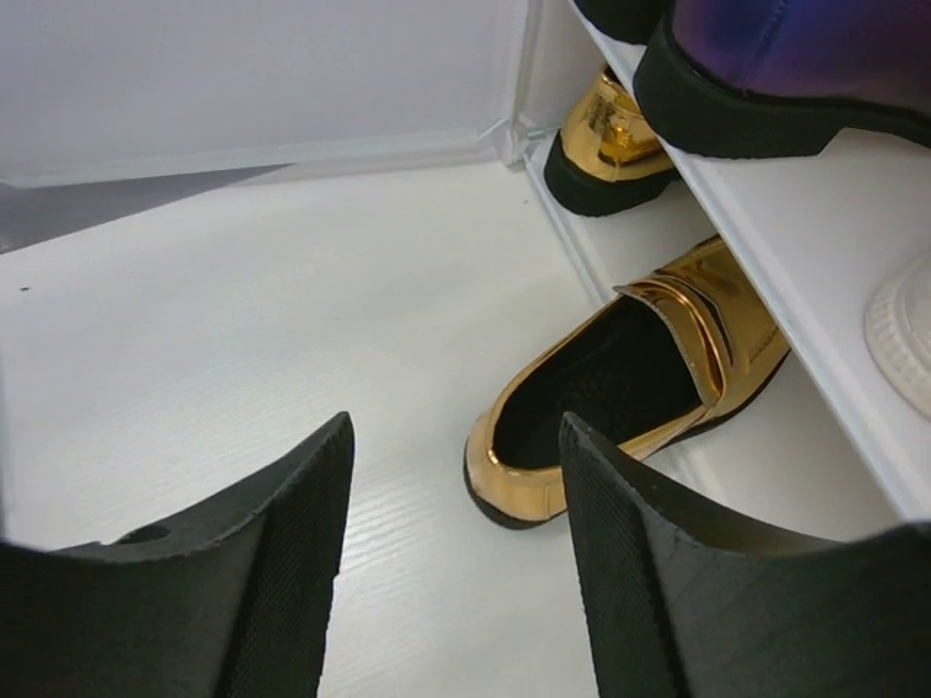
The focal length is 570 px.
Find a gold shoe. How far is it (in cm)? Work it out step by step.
Location: (674, 378)
Endpoints: (578, 328), (648, 453)
Size in pixels = sqrt((648 - 578)^2 + (453 - 328)^2) = 143 px
Real size ≈ 7.4 cm
Depth = focal length * real size / size in pixels = 570 * 7.4 / 143 = 29.5 cm
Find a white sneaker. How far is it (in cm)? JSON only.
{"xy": [899, 311], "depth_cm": 21.8}
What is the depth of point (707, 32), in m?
0.23
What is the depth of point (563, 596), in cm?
32.6
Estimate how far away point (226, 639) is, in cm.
6.9
